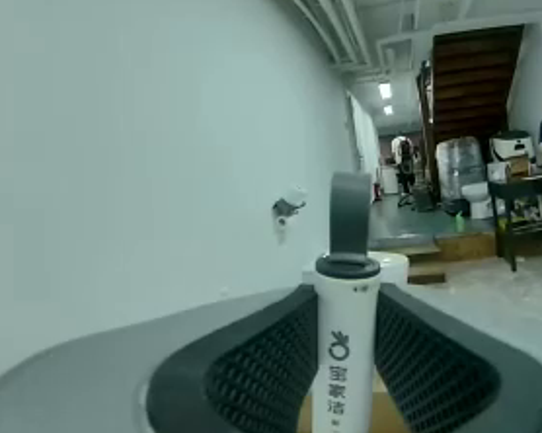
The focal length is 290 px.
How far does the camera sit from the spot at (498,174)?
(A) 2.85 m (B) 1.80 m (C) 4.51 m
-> A
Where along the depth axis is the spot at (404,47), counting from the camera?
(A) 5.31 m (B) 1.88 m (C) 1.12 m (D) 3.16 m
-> D
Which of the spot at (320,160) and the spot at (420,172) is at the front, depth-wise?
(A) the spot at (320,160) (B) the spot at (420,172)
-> A
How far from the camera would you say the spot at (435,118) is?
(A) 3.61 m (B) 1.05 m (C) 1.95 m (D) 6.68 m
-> A
